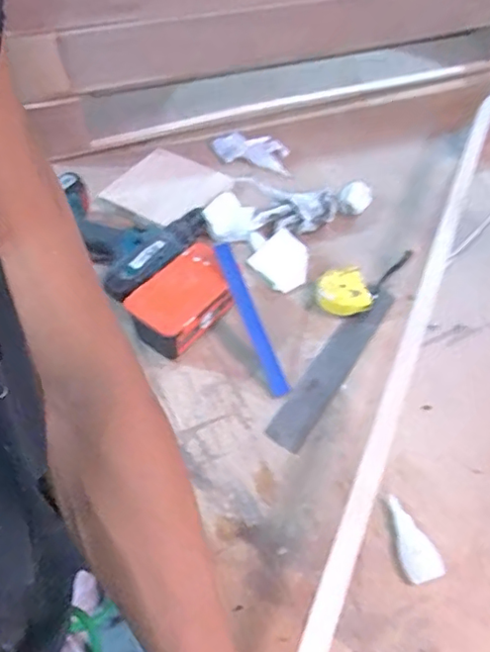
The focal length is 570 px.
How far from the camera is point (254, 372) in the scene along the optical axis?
2.312ft

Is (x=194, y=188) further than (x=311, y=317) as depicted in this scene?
Yes

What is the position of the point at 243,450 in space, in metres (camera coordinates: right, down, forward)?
(-0.002, 0.138, 0.637)

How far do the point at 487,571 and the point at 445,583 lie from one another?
0.145 feet

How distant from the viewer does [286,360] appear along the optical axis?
71.8cm

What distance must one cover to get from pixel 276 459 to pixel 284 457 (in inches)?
0.40

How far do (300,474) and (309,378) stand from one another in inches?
4.99

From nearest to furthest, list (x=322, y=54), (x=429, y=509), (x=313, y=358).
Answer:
(x=429, y=509) < (x=313, y=358) < (x=322, y=54)

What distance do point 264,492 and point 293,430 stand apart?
0.085m

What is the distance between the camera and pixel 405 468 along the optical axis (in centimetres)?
63.2

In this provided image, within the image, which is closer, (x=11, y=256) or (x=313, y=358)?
(x=11, y=256)

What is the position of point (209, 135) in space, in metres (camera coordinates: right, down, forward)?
(-0.062, -0.333, 1.003)

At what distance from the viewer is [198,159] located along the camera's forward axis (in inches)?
36.95

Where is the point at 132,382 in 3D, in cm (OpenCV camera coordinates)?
(-6.9, 3.4, 35.1)

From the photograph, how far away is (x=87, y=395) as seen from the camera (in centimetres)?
33.6

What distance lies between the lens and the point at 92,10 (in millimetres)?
859

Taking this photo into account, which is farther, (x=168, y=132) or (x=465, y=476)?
(x=168, y=132)

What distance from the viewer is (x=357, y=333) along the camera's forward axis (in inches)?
29.48

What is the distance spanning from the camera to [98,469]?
34.5cm

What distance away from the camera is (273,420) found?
672 millimetres

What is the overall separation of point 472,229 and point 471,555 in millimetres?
470

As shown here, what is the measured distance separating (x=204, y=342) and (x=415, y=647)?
39.9 cm

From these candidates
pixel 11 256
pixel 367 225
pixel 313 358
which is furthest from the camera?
pixel 367 225
